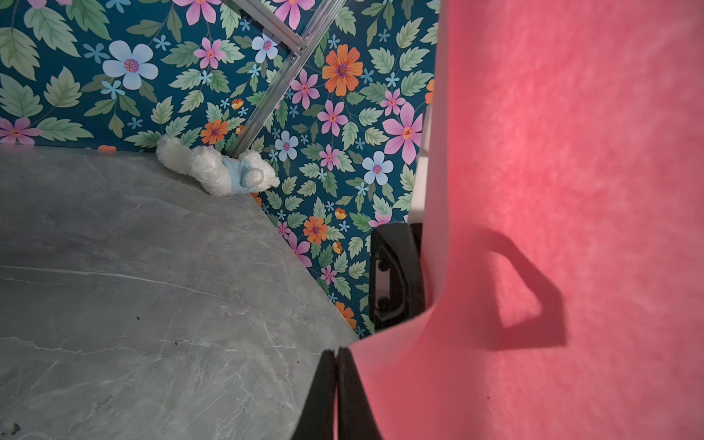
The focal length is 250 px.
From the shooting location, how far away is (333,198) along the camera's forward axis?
76.0 centimetres

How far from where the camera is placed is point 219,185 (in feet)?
2.004

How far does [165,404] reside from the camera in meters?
0.345

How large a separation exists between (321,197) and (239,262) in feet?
1.001

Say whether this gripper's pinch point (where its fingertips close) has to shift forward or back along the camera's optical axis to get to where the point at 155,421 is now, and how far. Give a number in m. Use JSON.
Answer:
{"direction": "forward", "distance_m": 0.233}

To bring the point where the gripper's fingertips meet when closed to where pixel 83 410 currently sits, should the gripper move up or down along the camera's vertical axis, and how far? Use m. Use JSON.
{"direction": "down", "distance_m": 0.161}

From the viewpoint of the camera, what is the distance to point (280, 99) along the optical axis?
0.756m

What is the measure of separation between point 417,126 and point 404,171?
0.109 meters

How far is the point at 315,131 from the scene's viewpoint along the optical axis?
73.4 centimetres

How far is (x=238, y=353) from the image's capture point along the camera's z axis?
0.460 m

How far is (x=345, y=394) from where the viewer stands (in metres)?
0.070

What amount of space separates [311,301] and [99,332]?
16.82 inches

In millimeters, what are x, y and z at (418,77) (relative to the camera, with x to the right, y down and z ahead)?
(190, -329, 600)

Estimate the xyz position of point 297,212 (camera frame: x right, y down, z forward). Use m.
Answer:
(-0.145, -0.026, 0.821)

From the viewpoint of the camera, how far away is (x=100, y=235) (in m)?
0.415

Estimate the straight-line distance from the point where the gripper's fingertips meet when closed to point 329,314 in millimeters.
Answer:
640

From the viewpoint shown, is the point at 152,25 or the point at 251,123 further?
the point at 251,123

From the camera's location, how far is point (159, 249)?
472mm

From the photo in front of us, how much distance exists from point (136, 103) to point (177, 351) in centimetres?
46.9

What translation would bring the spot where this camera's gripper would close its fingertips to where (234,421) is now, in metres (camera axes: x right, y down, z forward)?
(-0.170, 0.249, 0.296)

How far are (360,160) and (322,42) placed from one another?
12.42 inches

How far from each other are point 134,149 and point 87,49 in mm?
227

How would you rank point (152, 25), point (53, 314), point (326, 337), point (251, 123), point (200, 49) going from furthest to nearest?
point (251, 123)
point (326, 337)
point (200, 49)
point (152, 25)
point (53, 314)

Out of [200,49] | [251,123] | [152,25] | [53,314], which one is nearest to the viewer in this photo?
[53,314]

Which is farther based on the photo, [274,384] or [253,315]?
[253,315]

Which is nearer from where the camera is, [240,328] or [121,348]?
[121,348]

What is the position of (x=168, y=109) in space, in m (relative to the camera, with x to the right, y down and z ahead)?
(-0.396, -0.240, 0.564)
